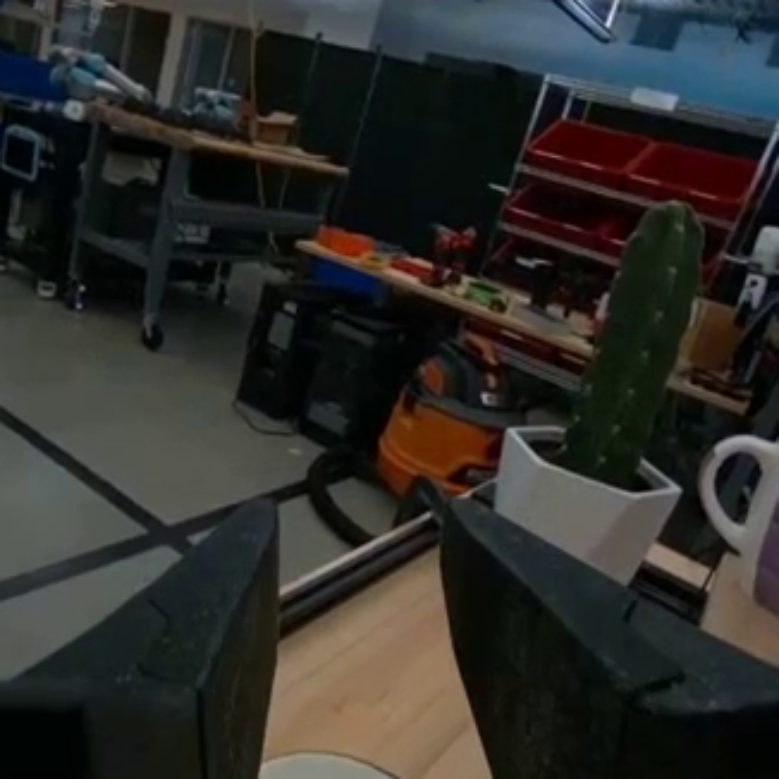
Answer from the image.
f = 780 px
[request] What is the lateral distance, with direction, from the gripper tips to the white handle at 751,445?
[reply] Right 250 millimetres.
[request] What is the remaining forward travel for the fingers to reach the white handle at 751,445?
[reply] About 317 millimetres.
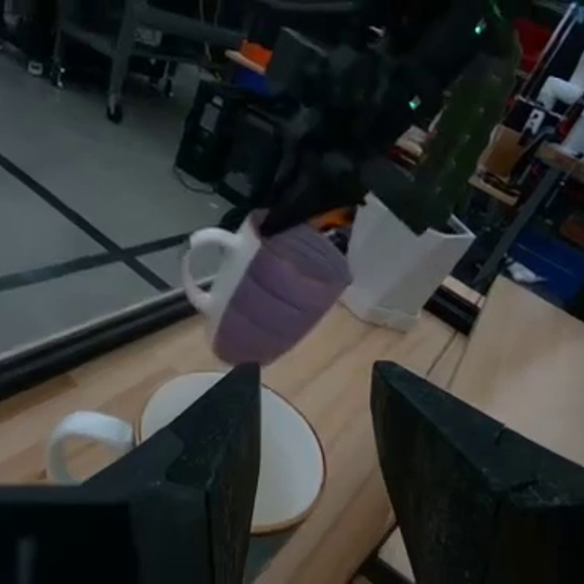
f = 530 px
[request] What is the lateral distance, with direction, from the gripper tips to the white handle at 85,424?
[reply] Left 100 millimetres.
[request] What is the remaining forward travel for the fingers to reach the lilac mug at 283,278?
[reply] About 219 millimetres.
